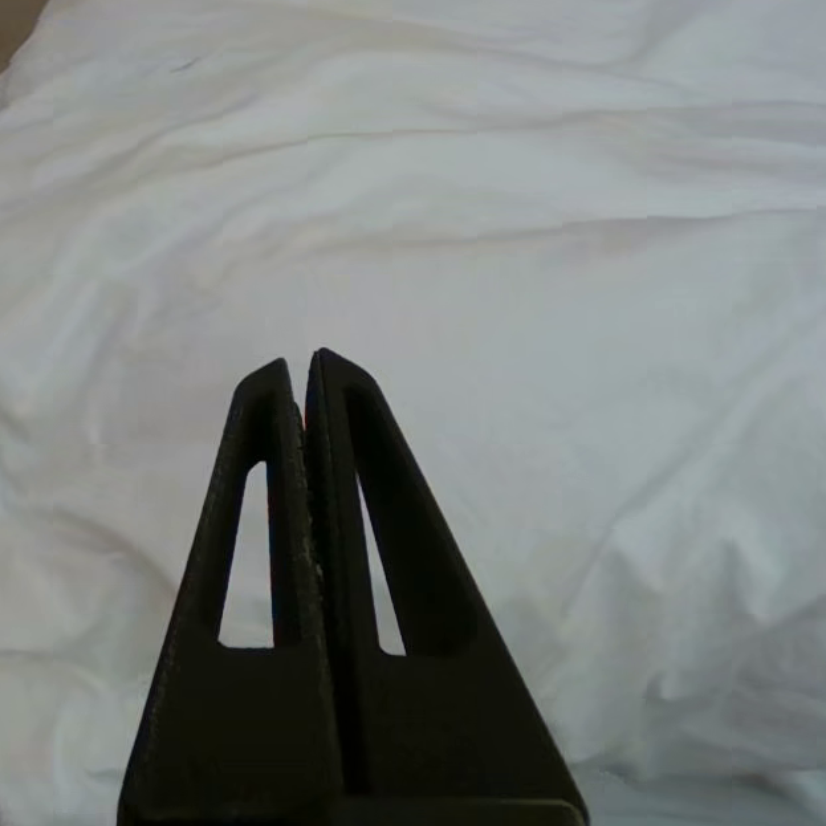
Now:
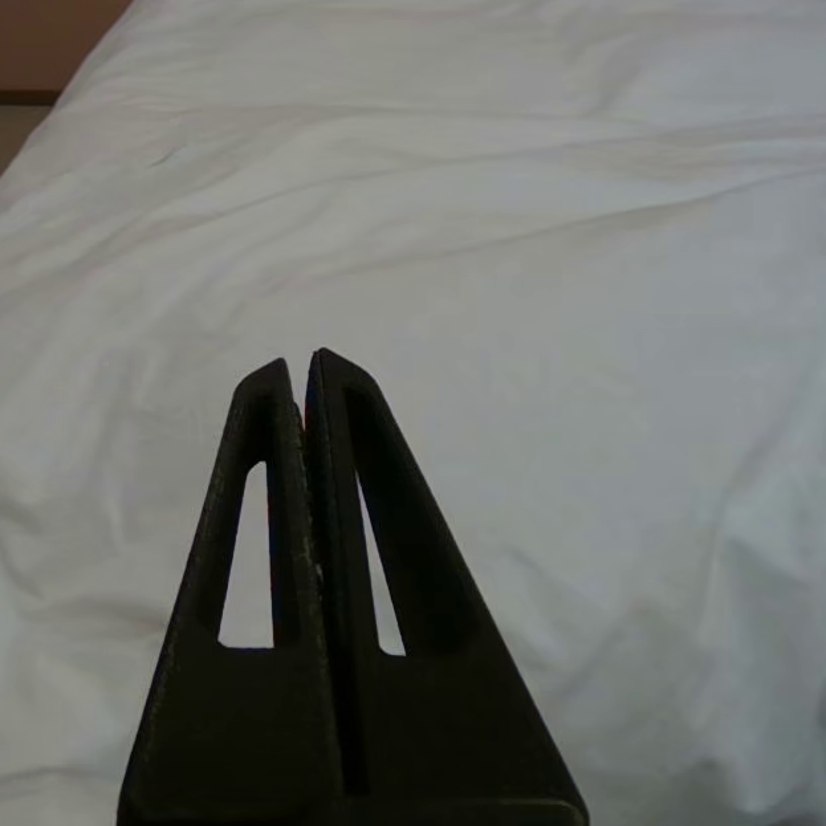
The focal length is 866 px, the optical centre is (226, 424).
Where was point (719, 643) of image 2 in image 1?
[579, 634]
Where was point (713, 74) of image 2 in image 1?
[762, 33]
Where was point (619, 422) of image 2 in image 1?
[544, 439]
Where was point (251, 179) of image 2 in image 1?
[269, 114]
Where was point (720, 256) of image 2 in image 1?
[678, 290]
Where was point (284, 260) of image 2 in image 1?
[284, 220]
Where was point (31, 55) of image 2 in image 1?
out of view
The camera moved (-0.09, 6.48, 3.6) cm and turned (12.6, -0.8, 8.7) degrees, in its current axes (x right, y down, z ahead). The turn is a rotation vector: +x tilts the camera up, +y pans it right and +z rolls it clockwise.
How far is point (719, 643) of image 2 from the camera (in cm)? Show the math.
In image 1: (579, 634)
Lens distortion: small
With the camera's turn undone = (579, 634) rotated by (-12.6, 0.8, -8.7) degrees = (666, 788)
Disparity in y = 788 − 643 = 145 px
Pixels from centre = 788 − 424 = 364 px
Depth = (focal length × move down − pixels from centre × move ahead) ÷ disparity = (866 × 6.48 − 364 × 3.6) ÷ 145 = (5611.68 − 1310.4) ÷ 145 = 4301.28 ÷ 145 = 29.7 cm
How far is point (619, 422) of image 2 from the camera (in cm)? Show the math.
In image 1: (544, 439)
Lens distortion: small
With the camera's turn undone = (544, 439) rotated by (-12.6, 0.8, -8.7) degrees = (578, 582)
Disparity in y = 582 − 422 = 160 px
Pixels from centre = 582 − 424 = 158 px
Depth = (focal length × move down − pixels from centre × move ahead) ÷ disparity = (866 × 6.48 − 158 × 3.6) ÷ 160 = (5611.68 − 568.8) ÷ 160 = 5042.88 ÷ 160 = 31.5 cm
